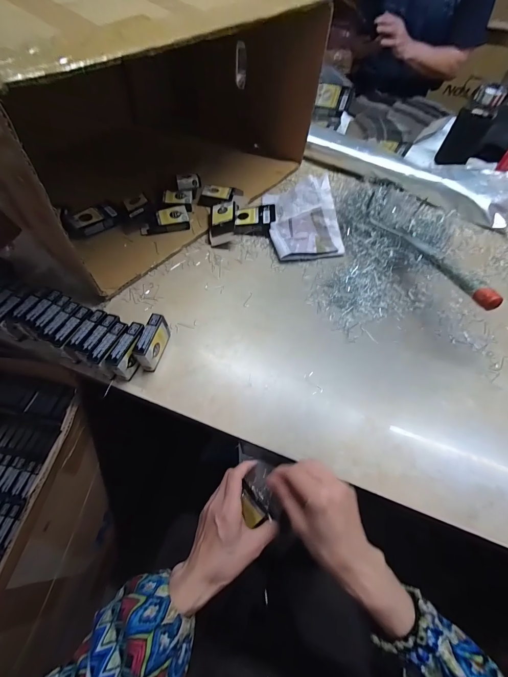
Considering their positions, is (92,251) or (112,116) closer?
(92,251)

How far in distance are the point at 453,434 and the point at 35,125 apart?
2.744 feet

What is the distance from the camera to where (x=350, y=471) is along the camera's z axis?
1.315ft

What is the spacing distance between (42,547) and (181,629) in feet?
0.88

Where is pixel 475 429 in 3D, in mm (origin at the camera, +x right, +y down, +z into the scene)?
(329, 135, 441)

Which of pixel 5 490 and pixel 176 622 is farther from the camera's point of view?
pixel 5 490

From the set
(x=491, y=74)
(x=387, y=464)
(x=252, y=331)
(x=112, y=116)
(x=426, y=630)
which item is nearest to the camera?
(x=426, y=630)

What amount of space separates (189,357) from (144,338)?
0.272 ft

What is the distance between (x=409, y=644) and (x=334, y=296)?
454 millimetres

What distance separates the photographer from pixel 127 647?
28.1 cm

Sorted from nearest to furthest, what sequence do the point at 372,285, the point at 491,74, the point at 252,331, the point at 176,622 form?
the point at 176,622, the point at 252,331, the point at 372,285, the point at 491,74

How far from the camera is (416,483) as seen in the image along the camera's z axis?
39.6cm

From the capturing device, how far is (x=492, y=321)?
54.7 centimetres

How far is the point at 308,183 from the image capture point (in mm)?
639

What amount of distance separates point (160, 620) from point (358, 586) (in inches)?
7.75

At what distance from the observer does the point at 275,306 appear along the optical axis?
0.55 meters

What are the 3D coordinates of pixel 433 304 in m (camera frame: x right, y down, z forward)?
(0.339, -0.065, 0.562)

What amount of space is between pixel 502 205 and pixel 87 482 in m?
1.05

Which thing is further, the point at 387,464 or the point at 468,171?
the point at 468,171

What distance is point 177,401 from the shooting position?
439 millimetres

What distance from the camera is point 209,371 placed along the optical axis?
1.548 feet

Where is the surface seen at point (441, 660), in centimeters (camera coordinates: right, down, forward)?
(16.5, 28.3, 26.1)

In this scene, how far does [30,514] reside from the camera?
396mm
